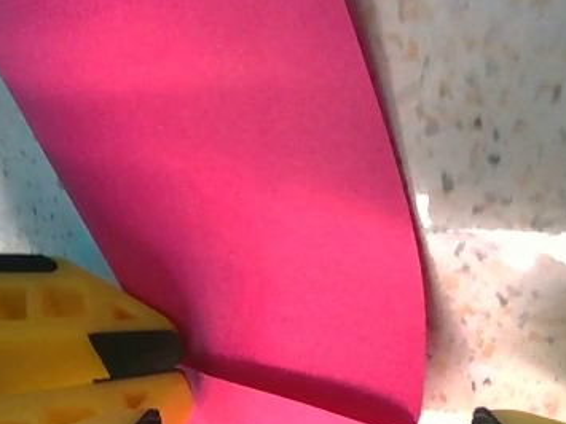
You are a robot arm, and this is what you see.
**Question:** Point <364, 420>: less than 2.1 inches from camera? True or false?
**Answer:** false

**Question:** Straight-line distance, point <467, 349> to point <24, 59>? No need to be exact.
**Answer:** Best guess: 5 inches.

**Question:** From where this photo was taken, how far away is point <24, 59>? No need to be exact.
**Answer:** Depth: 6 inches.

**Question:** Point <172, 314> is further than point <399, 35> by how much? No need to be exact.
**Answer:** 3 inches more distance.

**Question:** From the camera, how far is point <467, 349>? No need to be exact.
**Answer:** It's 4 inches away.

**Question:** Camera-to-point <195, 282> range? No need to be exact.
**Answer:** Somewhere near 6 inches.

**Question:** Measure the straight-line distance from point <195, 282> to point <399, 35>. No need to be exact.
**Answer:** 3 inches or so.

**Question:** I'm wondering how far point <364, 420> is from point <172, 314>. No need to be exact.
**Answer:** Roughly 2 inches.

